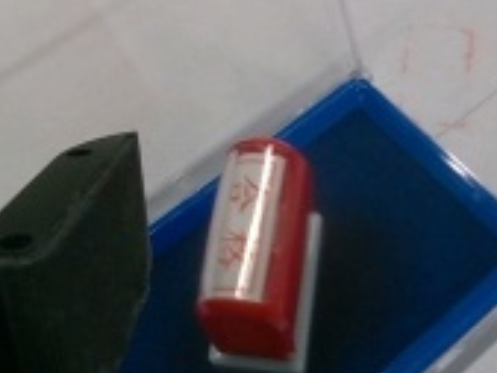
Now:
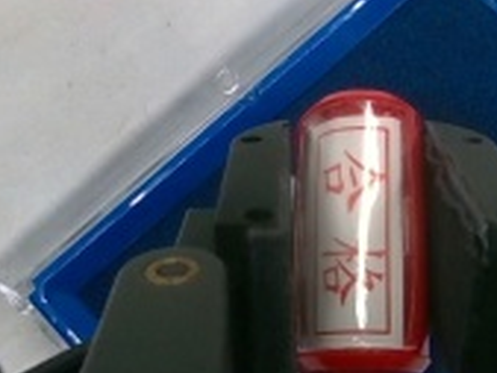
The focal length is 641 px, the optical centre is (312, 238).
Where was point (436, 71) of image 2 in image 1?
[345, 183]
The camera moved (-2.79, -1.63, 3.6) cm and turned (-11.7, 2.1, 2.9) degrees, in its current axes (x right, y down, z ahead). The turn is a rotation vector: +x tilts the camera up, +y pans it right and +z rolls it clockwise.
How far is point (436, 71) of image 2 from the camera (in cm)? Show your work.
Match in image 1: (345, 183)
Lens distortion: small
With the camera's turn undone = (345, 183) rotated by (11.7, -2.1, -2.9) degrees = (316, 46)
Shift in x = 316 − 436 = -120 px
Pixels from centre = 316 − 312 = 4 px
Depth = (focal length × move right − pixels from centre × move ahead) / shift = (641 × (-2.79) − 4 × 3.6) / (-120) = (-1788.39 − 14.4) / (-120) = -1802.79 / (-120) = 15.0 cm
